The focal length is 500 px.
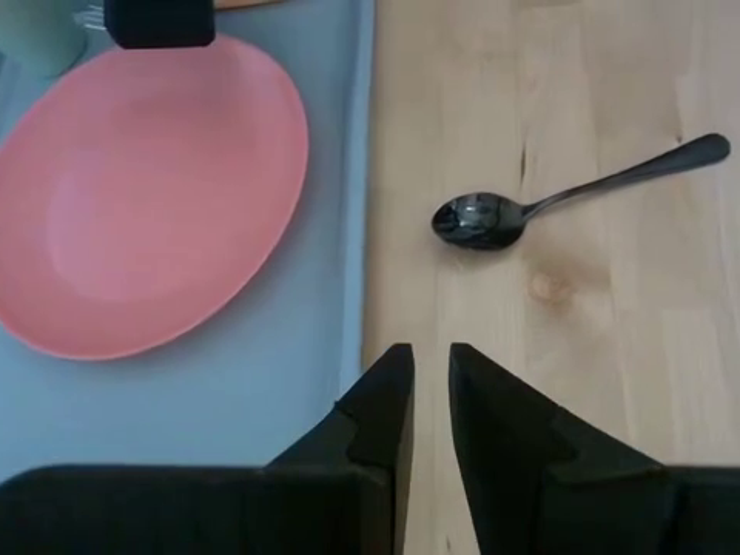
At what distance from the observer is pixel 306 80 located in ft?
1.207

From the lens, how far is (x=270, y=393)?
288 mm

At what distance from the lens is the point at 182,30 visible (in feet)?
1.004

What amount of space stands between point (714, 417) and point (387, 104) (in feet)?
0.879

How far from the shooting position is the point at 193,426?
0.291m

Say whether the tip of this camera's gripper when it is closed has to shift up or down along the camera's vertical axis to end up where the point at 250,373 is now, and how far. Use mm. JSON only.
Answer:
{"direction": "down", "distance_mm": 37}

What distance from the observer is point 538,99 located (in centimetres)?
32.3

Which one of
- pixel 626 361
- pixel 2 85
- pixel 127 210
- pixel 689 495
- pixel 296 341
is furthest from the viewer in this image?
pixel 2 85

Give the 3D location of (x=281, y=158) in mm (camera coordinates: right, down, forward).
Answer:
(-59, -79, 333)

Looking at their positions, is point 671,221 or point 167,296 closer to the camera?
point 671,221

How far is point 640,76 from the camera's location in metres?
0.314

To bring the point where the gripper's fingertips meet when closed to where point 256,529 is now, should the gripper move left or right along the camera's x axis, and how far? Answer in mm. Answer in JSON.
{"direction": "left", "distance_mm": 20}

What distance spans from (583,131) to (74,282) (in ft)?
1.143

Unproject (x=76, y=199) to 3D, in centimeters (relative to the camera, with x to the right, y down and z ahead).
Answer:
(-21.6, -5.7, 36.8)

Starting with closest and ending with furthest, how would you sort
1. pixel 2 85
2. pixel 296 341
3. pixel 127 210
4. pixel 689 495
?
1. pixel 689 495
2. pixel 296 341
3. pixel 127 210
4. pixel 2 85

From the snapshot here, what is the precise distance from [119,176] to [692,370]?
38.8 centimetres

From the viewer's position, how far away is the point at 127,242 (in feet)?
1.136

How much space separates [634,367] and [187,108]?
1.142ft

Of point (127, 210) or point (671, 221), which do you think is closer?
point (671, 221)

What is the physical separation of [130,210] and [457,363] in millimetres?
324

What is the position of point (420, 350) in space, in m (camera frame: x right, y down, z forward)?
(0.028, 0.041, 0.280)

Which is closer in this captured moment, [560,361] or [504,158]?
[560,361]

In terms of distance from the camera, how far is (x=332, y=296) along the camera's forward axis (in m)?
0.300

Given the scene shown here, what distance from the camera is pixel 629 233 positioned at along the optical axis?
279mm

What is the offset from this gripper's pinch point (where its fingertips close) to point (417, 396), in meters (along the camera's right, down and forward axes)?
(0.014, 0.045, 0.163)

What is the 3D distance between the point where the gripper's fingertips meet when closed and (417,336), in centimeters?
17.6

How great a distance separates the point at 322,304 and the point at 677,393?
0.640 feet
